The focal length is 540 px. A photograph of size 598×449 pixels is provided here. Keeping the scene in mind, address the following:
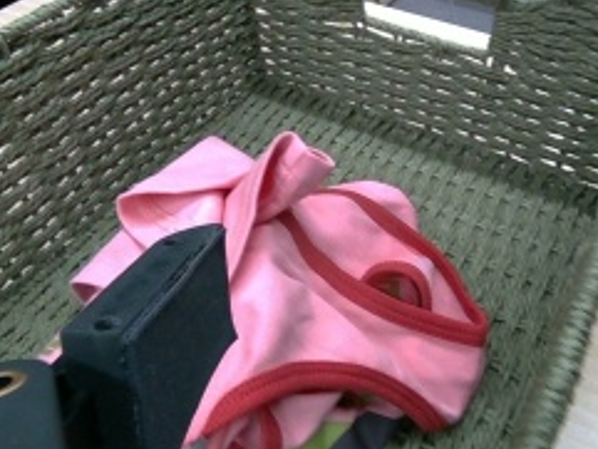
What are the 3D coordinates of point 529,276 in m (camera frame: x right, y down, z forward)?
(0.120, 0.027, 0.267)

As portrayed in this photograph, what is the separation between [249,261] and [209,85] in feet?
0.619

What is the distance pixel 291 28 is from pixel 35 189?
0.180 meters

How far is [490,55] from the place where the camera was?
0.286 metres

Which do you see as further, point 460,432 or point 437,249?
point 437,249

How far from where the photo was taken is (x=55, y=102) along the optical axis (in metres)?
0.274

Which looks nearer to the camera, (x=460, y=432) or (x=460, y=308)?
(x=460, y=432)

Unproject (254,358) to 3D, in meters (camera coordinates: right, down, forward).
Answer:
(-0.014, 0.044, 0.180)

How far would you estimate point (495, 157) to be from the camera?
1.061ft

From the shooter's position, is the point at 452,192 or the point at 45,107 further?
the point at 452,192

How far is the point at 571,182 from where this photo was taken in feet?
0.992

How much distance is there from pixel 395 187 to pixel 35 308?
202 mm

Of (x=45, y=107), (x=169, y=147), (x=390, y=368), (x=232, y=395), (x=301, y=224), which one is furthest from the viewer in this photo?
(x=169, y=147)

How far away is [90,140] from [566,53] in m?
0.251

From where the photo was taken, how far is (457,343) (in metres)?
0.226

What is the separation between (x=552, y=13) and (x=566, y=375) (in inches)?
7.91

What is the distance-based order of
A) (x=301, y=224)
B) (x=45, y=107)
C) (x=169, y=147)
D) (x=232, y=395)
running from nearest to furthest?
(x=232, y=395) → (x=301, y=224) → (x=45, y=107) → (x=169, y=147)

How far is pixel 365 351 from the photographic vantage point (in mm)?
207

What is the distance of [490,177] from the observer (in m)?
0.315

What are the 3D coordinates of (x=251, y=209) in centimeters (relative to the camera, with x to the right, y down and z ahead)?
(-1.7, -0.6, 20.3)

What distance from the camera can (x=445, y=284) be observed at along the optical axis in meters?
0.261

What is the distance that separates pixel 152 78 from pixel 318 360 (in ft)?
0.660

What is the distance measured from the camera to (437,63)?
30.9cm
